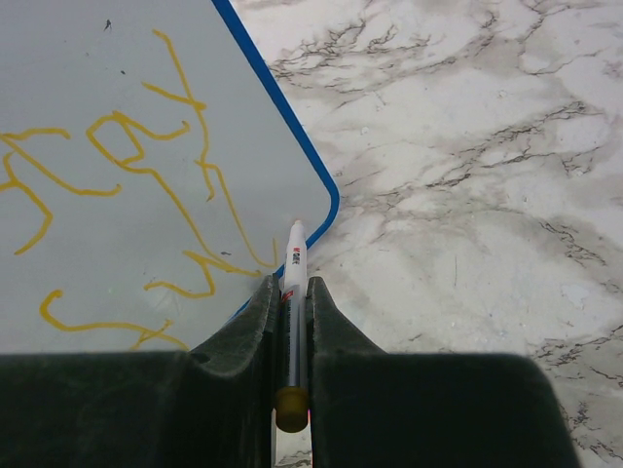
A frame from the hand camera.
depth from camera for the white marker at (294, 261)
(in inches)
6.7 in.

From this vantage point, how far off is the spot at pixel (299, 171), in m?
0.201 m.

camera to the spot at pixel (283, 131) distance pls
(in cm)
18.4 cm.

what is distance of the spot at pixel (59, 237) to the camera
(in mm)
145 mm.

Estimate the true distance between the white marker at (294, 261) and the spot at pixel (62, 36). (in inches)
4.5 in.

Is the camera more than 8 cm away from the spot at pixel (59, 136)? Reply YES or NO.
YES.

